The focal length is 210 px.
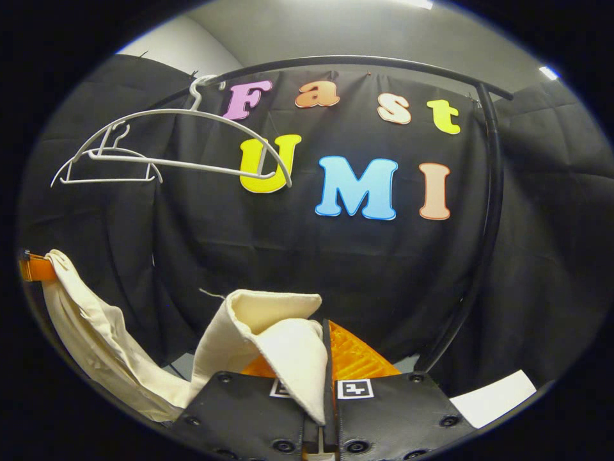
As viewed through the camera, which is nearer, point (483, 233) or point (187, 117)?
point (483, 233)

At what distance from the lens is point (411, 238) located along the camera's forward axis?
2.649ft

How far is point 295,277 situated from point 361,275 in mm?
292

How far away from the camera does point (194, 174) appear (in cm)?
90.7

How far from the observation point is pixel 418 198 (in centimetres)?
79.4

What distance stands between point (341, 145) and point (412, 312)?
962 mm

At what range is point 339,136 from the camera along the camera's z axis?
835 millimetres

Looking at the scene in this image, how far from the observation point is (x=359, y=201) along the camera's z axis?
0.838m

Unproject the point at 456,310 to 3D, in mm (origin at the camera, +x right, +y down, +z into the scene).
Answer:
(768, 468, 764)

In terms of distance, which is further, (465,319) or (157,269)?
(157,269)

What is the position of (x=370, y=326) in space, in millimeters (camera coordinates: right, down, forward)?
(305, 537, 863)

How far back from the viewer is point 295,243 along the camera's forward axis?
2.871 feet

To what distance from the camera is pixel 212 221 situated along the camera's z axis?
2.961 ft

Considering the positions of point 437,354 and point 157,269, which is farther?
point 157,269

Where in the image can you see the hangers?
(166, 148)

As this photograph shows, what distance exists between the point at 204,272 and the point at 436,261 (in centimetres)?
112.1

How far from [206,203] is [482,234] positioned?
1325 mm

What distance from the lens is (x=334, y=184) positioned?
2.788 ft
